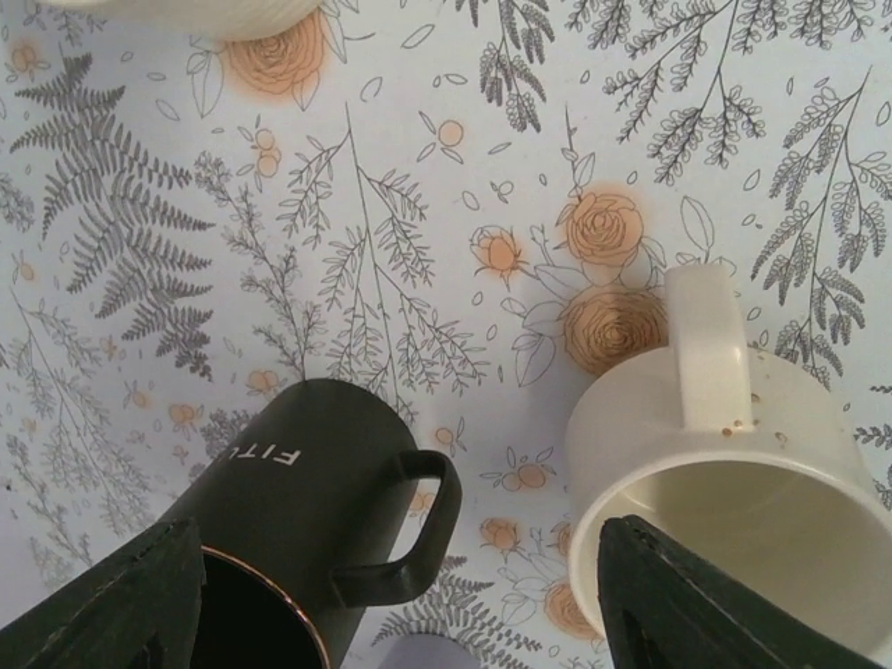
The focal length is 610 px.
Q1. After a quarter turn counterclockwise, is the handle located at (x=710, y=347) below or above the black mug?
1: above 2: below
A1. 1: above

Q2. If the goal is to get the black mug nearer the photo's vertical midline, should I tap its right or left side?
1: left 2: right
A2. 1: left

Q3. If a spotlight crossed the photo starting at the right edge, would it light the handle after or before lighting the centre?
1: after 2: before
A3. 2: before

